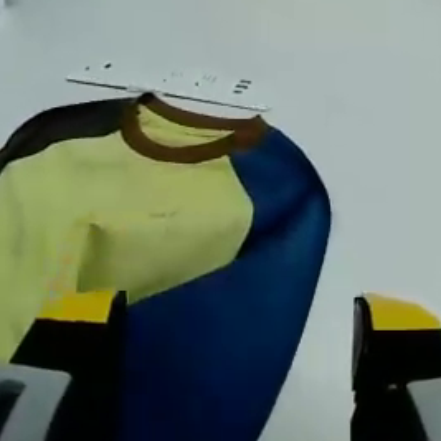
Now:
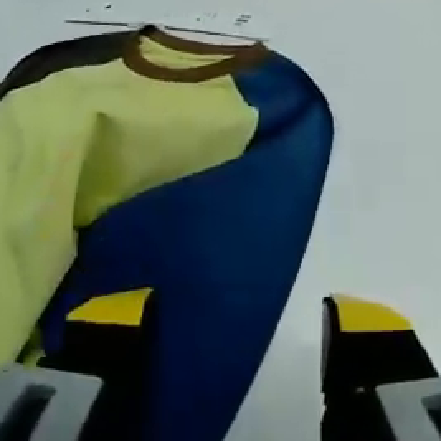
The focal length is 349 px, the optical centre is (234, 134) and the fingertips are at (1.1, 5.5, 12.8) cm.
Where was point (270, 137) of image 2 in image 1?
[266, 235]
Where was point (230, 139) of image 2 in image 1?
[225, 238]
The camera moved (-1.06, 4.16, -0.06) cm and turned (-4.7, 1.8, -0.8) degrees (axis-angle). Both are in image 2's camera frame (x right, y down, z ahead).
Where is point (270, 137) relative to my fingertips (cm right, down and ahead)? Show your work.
Same point in image 1: (266, 235)
Lens distortion: small
With the camera's turn undone = (266, 235) rotated by (4.7, -1.8, 0.8) degrees = (253, 205)
Parallax in y = 205 - 137 = 68 px
Pixels from centre = 205 - 134 = 71 px
Depth = (focal length * move down - pixels from centre * move ahead) / parallax = (349 * 4.16 - 71 * (-0.06)) / 68 = (1451.84 - (-4.26)) / 68 = 1456.1 / 68 = 21.4 cm
Right of the camera = (x - centre x) * depth / focal length = (270 - 234) * 21.4 / 349 = 2.2 cm
Down from the camera = (y - centre y) * depth / focal length = (137 - 134) * 21.4 / 349 = 0.2 cm
From the fingertips = (right, down, depth) - fingertips = (2.2, 0.2, 21.4) - (1.1, 5.5, 12.8) = (1.1, -5.3, 8.6) cm
Between the fingers? no
